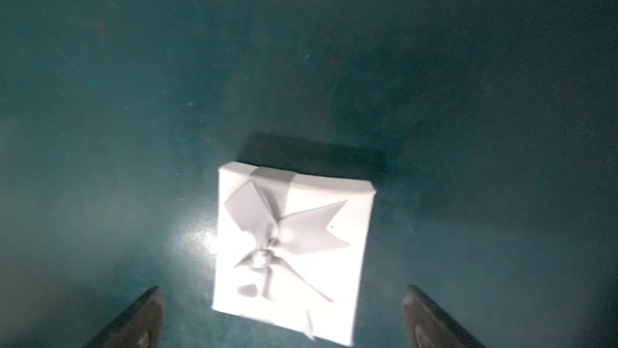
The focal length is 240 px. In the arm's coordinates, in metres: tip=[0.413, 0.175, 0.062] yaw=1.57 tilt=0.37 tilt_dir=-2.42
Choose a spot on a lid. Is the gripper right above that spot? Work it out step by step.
Lid: at (291, 252)
Going straight down, the gripper lands at: (291, 269)
Offset right in the image ≈ 0.000 m
Offset up in the image ≈ 0.008 m
Image right, in the arm's axes = (cos(yaw), sin(yaw)) = (cos(1.57), sin(1.57)) = (0.001, 1.000)
Image up, in the arm's axes = (-sin(yaw), cos(yaw)) = (-1.000, 0.001)
Move = offset right * image right + offset up * image up = 0.000 * (0.001, 1.000) + 0.008 * (-1.000, 0.001) = (-0.008, 0.000) m
Target = tip + move = (0.413, 0.175) + (-0.008, 0.000) = (0.405, 0.175) m
Distance to move = sqrt((-0.008)^2 + 0.000^2) = 0.008 m
Lined up (within 0.02 m)? 0.008 < 0.02, so yes
